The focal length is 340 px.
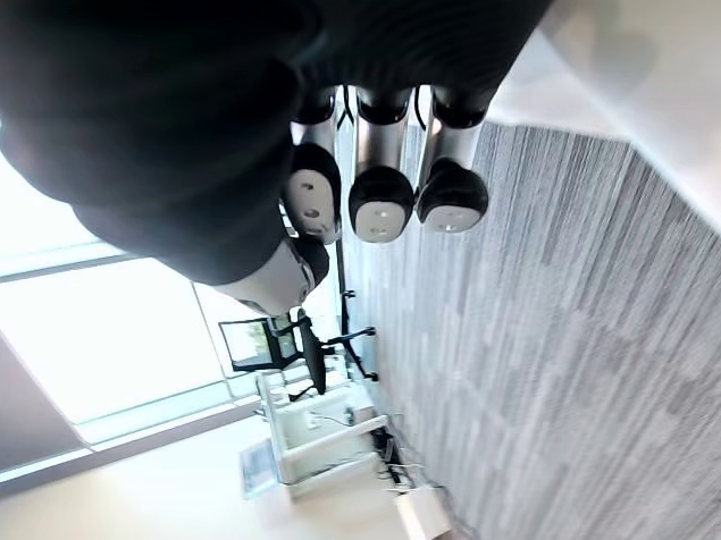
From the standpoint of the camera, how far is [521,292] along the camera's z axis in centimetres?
90.2

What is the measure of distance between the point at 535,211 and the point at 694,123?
800 millimetres

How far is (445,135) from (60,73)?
0.10 m

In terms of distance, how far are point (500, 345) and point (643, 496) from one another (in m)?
0.45

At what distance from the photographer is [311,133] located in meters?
0.11

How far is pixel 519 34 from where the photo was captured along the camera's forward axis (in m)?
0.07

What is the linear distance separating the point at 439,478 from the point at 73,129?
1.98 metres

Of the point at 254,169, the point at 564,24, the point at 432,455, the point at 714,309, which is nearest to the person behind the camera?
the point at 254,169

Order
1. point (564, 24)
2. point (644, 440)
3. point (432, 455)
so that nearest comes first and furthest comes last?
point (564, 24) < point (644, 440) < point (432, 455)

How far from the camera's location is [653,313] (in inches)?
25.19

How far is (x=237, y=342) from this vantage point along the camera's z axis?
1992mm

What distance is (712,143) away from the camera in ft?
0.28

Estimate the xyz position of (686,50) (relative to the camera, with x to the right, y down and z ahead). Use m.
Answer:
(0.072, -0.049, 0.077)

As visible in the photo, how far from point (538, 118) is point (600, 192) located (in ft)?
2.13

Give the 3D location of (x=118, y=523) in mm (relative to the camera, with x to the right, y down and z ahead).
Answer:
(-1417, 1488, 1893)

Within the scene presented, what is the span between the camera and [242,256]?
0.08 meters

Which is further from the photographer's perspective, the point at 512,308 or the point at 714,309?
the point at 512,308

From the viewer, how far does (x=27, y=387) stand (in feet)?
6.00

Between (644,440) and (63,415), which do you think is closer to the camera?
(644,440)

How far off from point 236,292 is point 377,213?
52mm

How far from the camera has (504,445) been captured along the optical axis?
1136 millimetres

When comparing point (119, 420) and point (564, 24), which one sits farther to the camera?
point (119, 420)

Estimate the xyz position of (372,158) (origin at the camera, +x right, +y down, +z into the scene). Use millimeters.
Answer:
(4, -37, 114)
